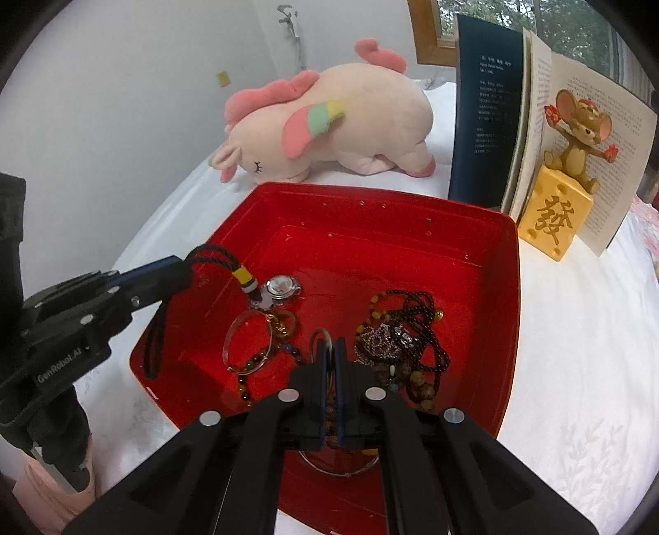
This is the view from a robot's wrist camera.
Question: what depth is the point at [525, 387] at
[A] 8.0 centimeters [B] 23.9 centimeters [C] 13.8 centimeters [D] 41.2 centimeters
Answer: [C] 13.8 centimeters

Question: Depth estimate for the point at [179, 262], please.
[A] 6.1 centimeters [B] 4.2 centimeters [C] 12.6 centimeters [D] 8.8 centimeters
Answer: [C] 12.6 centimeters

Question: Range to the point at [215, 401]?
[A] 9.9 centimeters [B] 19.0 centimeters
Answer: [B] 19.0 centimeters

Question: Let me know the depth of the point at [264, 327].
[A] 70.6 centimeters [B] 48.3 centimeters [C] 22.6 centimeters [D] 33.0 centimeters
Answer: [C] 22.6 centimeters

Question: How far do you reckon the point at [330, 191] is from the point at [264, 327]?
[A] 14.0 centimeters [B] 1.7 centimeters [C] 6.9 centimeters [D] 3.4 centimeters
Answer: [A] 14.0 centimeters

